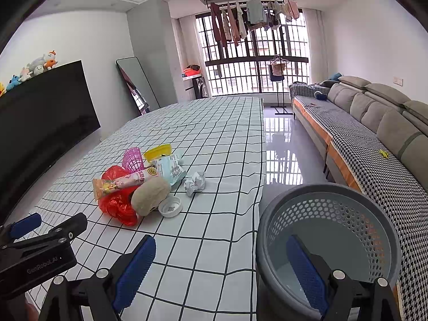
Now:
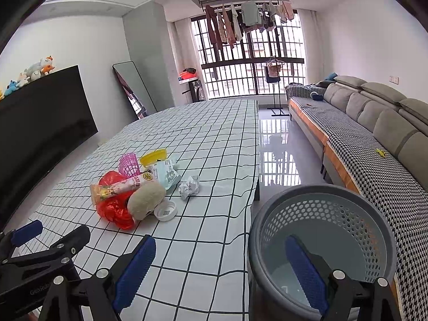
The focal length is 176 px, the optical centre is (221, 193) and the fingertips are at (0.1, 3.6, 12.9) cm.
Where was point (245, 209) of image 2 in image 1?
[253, 206]
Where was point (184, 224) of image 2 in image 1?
[189, 220]
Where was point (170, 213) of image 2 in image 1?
[175, 209]
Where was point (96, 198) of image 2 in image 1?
[98, 193]
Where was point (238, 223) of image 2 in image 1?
[245, 221]
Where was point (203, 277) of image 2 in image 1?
[210, 275]
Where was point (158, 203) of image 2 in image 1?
[163, 199]
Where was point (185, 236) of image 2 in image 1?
[191, 233]
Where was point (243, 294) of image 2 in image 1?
[251, 293]
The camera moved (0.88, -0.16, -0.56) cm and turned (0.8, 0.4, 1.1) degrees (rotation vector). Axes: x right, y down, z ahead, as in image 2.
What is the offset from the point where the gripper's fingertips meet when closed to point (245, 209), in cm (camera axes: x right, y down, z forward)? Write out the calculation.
Match in image 1: (253, 206)
Lens distortion: small
With the camera's turn undone = (253, 206) rotated by (-0.8, -0.4, -1.1) degrees = (252, 208)
Disparity in x = 252 - 245 = 7 px, too small to triangulate
Depth ≈ 23.9 cm
Right of the camera = (x - centre x) * depth / focal length = (245 - 221) * 23.9 / 176 = 3.3 cm
Down from the camera = (y - centre y) * depth / focal length = (209 - 193) * 23.9 / 176 = 2.2 cm
From the fingertips = (right, down, depth) - fingertips = (3.3, 2.2, 23.9) - (0.1, 3.6, 12.9) = (3.2, -1.4, 11.0) cm
If I closed now, would that point be between the fingertips? no
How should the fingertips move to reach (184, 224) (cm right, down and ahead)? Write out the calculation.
Match in image 1: (189, 220)
Lens distortion: small
With the camera's turn undone = (189, 220) rotated by (-0.8, -0.4, -1.1) degrees = (188, 223)
Disparity in x = 188 - 184 = 4 px, too small to triangulate
Depth ≈ 26.7 cm
Right of the camera ≈ -5.8 cm
Down from the camera ≈ 4.8 cm
From the fingertips = (right, down, depth) - fingertips = (-5.8, 4.8, 26.7) - (0.1, 3.6, 12.9) = (-5.9, 1.2, 13.8) cm
If I closed now, would that point be between the fingertips? no
